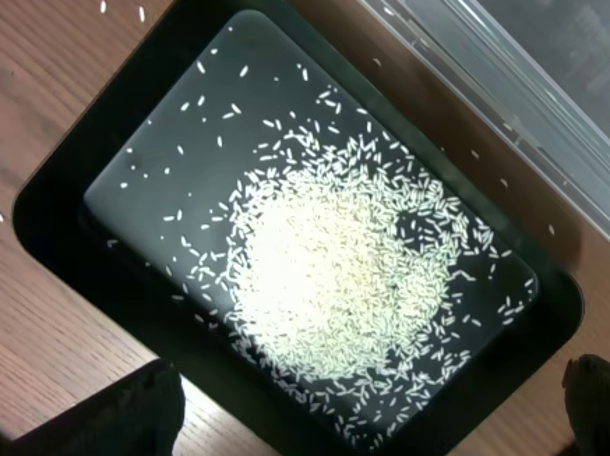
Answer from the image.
Query: Looking at the image, how far left or right of the fingertips is the black tray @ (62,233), in inches? No need to be exact. Just the number. Count right as positive.
Result: -7
Query: How far forward of the tool tip is the black tray, along the tool axis, in inches? No need to be exact. Just the number.
Result: 6
